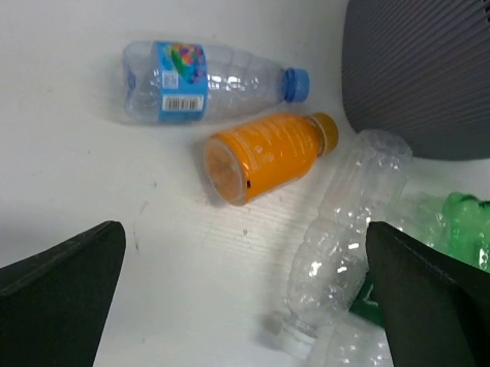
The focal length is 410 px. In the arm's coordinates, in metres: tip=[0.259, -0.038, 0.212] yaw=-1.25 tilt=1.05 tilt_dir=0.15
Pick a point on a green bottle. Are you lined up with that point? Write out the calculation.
Green bottle: at (477, 225)
Going straight down, the gripper lands at: (187, 238)
Offset right in the image ≈ 0.255 m
Offset up in the image ≈ 0.008 m
Image right, in the arm's axes = (cos(yaw), sin(yaw)) = (cos(-1.25), sin(-1.25)) = (0.315, -0.949)
Image up, in the arm's axes = (-sin(yaw), cos(yaw)) = (0.949, 0.315)
Move = offset right × image right + offset up × image up = 0.255 × (0.315, -0.949) + 0.008 × (0.949, 0.315) = (0.088, -0.239) m
Target = tip + move = (0.259, -0.038) + (0.088, -0.239) = (0.347, -0.277) m
Length of the move = √(0.088² + (-0.239)²) = 0.255 m
Lined up (within 0.02 m)? 0.255 ≥ 0.02, so no
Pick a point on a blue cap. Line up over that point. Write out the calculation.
Blue cap: at (295, 79)
Going straight down, the gripper lands at: (187, 238)
Offset right in the image ≈ 0.087 m
Offset up in the image ≈ 0.136 m
Image right, in the arm's axes = (cos(yaw), sin(yaw)) = (cos(-1.25), sin(-1.25)) = (0.315, -0.949)
Image up, in the arm's axes = (-sin(yaw), cos(yaw)) = (0.949, 0.315)
Move = offset right × image right + offset up × image up = 0.087 × (0.315, -0.949) + 0.136 × (0.949, 0.315) = (0.156, -0.040) m
Target = tip + move = (0.259, -0.038) + (0.156, -0.040) = (0.415, -0.078) m
Length of the move = √(0.156² + (-0.040)²) = 0.161 m
Already lined up (within 0.02 m)? 0.161 ≥ 0.02, so no
